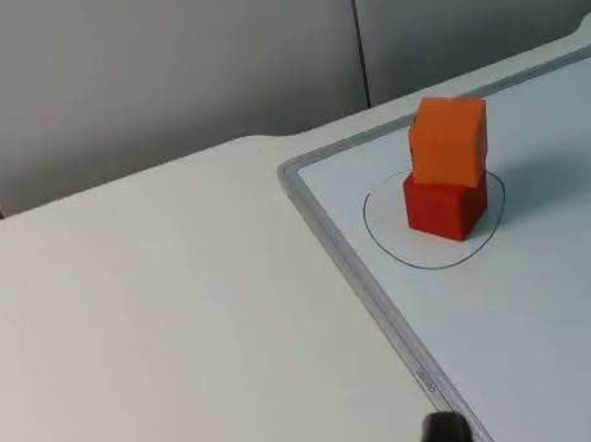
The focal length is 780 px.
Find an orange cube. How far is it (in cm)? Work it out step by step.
Position in the image: (448, 139)
Opposite edges: (448, 99), (448, 185)
Apparent size = 185 − 99 = 86 px
Real size ≈ 6.5 cm
Distance = focal length × real size / apparent size = 780 × 6.5 / 86 = 59.0 cm
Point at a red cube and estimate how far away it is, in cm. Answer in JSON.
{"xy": [444, 209], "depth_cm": 61.2}
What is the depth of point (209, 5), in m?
0.74
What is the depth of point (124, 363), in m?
0.58
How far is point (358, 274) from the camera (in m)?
0.62
